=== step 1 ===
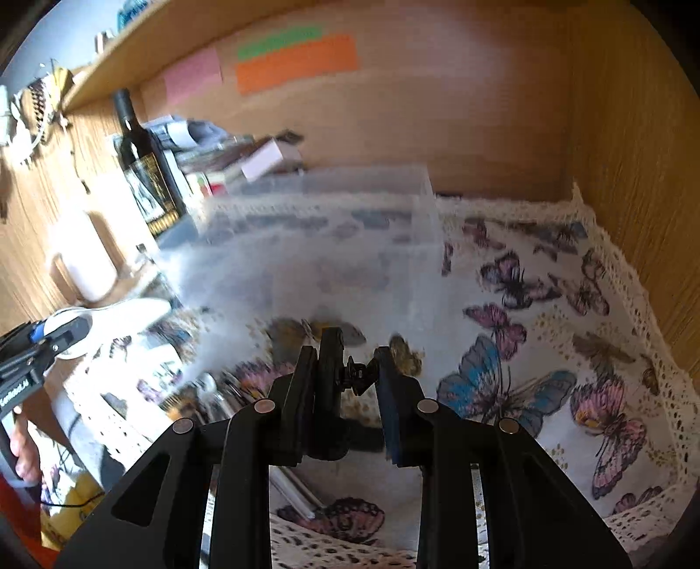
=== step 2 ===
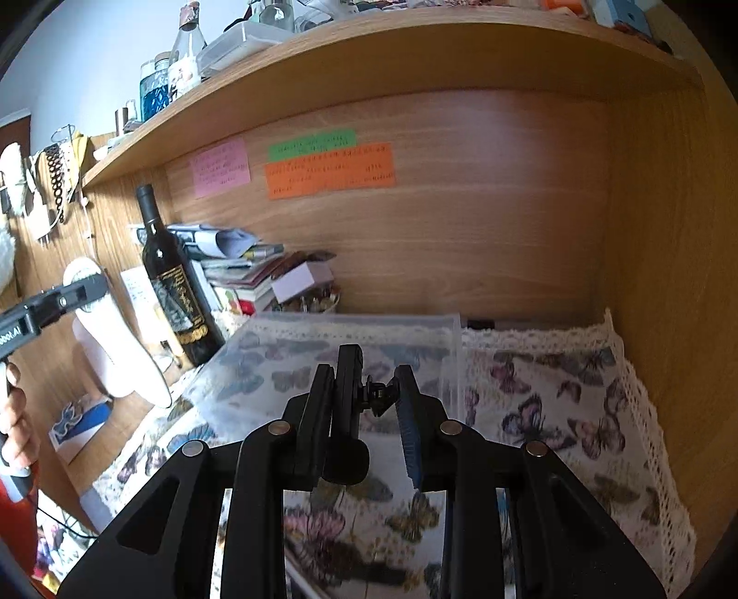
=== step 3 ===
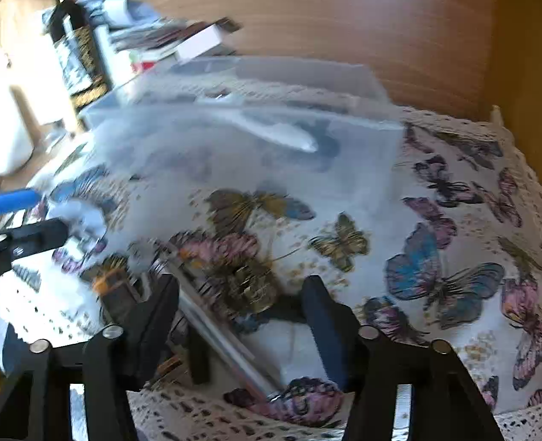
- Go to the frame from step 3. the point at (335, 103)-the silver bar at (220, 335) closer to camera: The silver bar at (220, 335)
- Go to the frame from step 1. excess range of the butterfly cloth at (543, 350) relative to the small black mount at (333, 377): 5.1 centimeters
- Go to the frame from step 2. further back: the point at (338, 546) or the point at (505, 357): The point at (505, 357)
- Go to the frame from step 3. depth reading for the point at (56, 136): 32.8 centimeters
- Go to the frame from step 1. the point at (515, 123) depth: 27.5 centimeters
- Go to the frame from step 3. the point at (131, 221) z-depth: 18.5 centimeters
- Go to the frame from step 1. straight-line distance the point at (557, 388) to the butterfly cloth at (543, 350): 4.6 centimeters
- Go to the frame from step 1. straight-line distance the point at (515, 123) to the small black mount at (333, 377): 41.1 centimeters
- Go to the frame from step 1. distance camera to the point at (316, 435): 8.0 centimeters
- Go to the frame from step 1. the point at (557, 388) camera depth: 11.6 centimeters
